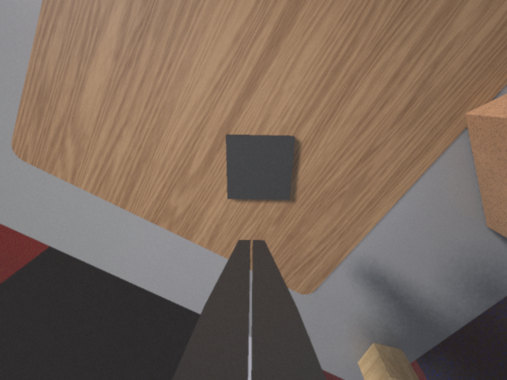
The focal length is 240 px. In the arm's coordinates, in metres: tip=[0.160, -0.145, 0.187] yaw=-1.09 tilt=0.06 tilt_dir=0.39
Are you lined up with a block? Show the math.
Block: pixel (386, 364)
Going straight down, the gripper lands at: (251, 179)
Gap right in the image ≈ 0.147 m
Gap up in the image ≈ -0.205 m
Image right, in the arm's axes = (cos(yaw), sin(yaw)) = (cos(-1.09), sin(-1.09)) = (0.462, -0.887)
Image up, in the arm's axes = (-sin(yaw), cos(yaw)) = (0.887, 0.462)
Move = gap right × image right + gap up × image up = 0.147 × (0.462, -0.887) + (-0.205) × (0.887, 0.462) = (-0.114, -0.225) m
Goal = tip + move = (0.160, -0.145) + (-0.114, -0.225) = (0.046, -0.370) m
Distance to move = √((-0.114)² + (-0.225)²) = 0.252 m
Lined up (within 0.02 m)? 0.252 ≥ 0.02, so no
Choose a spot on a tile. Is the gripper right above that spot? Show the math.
Tile: pixel (259, 166)
Going straight down, the gripper lands at: (251, 179)
Gap right in the image ≈ 0.006 m
Gap up in the image ≈ 0.010 m
Image right, in the arm's axes = (cos(yaw), sin(yaw)) = (cos(-1.09), sin(-1.09)) = (0.462, -0.887)
Image up, in the arm's axes = (-sin(yaw), cos(yaw)) = (0.887, 0.462)
Move = gap right × image right + gap up × image up = 0.006 × (0.462, -0.887) + 0.010 × (0.887, 0.462) = (0.012, -0.001) m
Goal = tip + move = (0.160, -0.145) + (0.012, -0.001) = (0.172, -0.146) m
Distance to move = √(0.012² + (-0.001)²) = 0.012 m
Lined up (within 0.02 m)? 0.012 < 0.02, so yes
